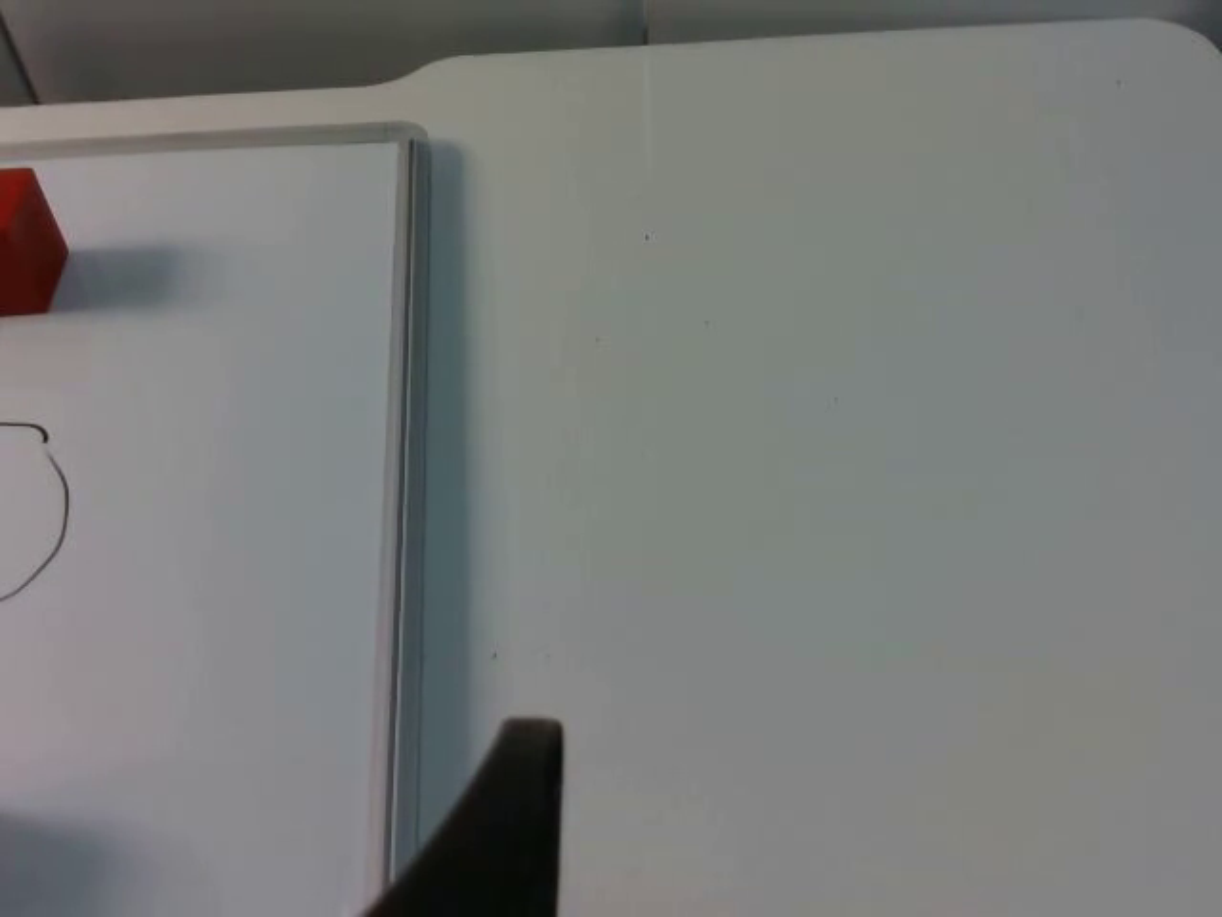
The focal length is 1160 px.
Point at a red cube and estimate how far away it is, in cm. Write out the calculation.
Location: (31, 243)
Opposite edges: (33, 172), (33, 312)
Size in pixels = 312 - 172 = 140 px
Physical size ~ 6.5 cm
Distance from the camera = focal length * physical size / size in pixels = 1160 * 6.5 / 140 = 53.9 cm
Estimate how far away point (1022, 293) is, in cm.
57.0
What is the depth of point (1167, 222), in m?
0.60
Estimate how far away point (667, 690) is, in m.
0.43
